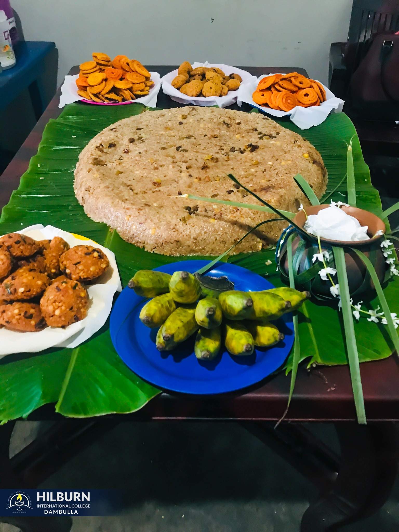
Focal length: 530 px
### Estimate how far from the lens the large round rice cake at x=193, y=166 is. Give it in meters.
I'd estimate 0.990 meters.

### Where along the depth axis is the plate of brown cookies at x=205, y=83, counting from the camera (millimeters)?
Somewhere near 1333 millimeters.

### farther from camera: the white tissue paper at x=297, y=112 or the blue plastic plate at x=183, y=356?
The white tissue paper, I'd say.

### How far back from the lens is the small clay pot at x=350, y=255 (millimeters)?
The small clay pot at x=350, y=255 sits about 743 millimeters away.

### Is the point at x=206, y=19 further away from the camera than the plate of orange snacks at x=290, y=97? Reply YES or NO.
YES

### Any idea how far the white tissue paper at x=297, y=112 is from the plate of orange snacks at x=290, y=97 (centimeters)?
I get 5.2 centimeters.

